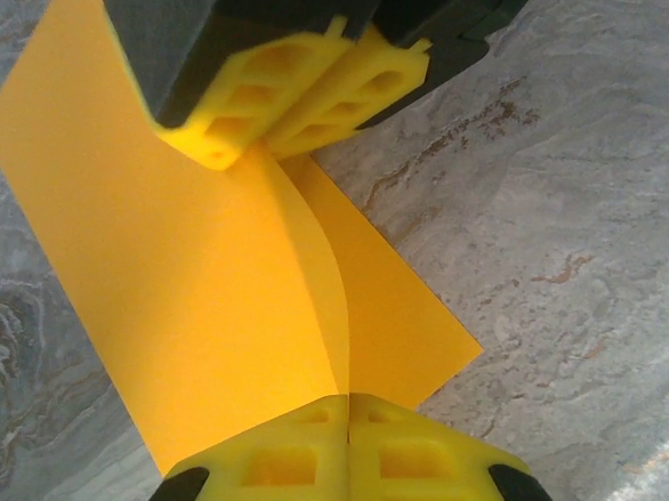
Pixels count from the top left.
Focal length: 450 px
Is pixel <252, 288> or is pixel <1, 446> the farther one from the camera? Return JSON.
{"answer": "pixel <1, 446>"}
Please determine whether pixel <622, 452> is closer to the camera than pixel <130, 322>. Return JSON.
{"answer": true}
is the camera less than 60 mm away from pixel <217, 380>
Return JSON.
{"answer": false}
